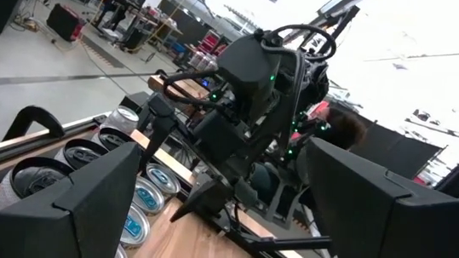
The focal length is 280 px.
In the wrist view, how should the gripper be shifted to sit in line with the can located at column 148, row 198? Report lengths in mm.
=> left by 57mm, then down by 142mm
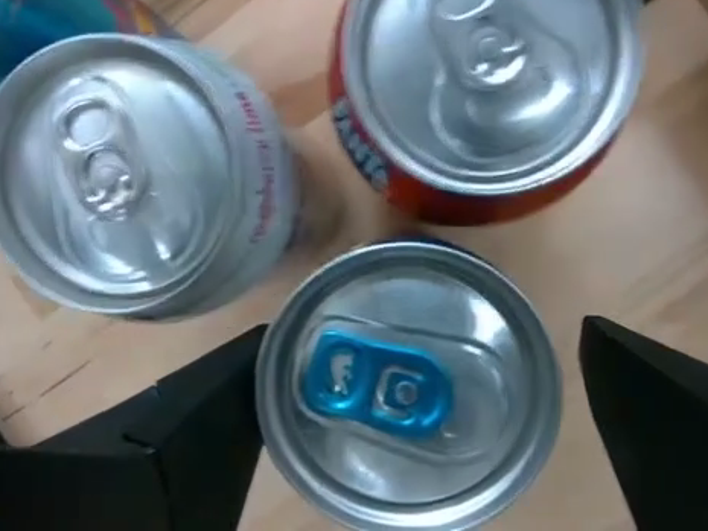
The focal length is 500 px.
In the wrist view, how should the gripper be shifted to sit in line with the tall can located at column 136, row 168? Report lengths in mm.
=> left by 52mm, then up by 41mm
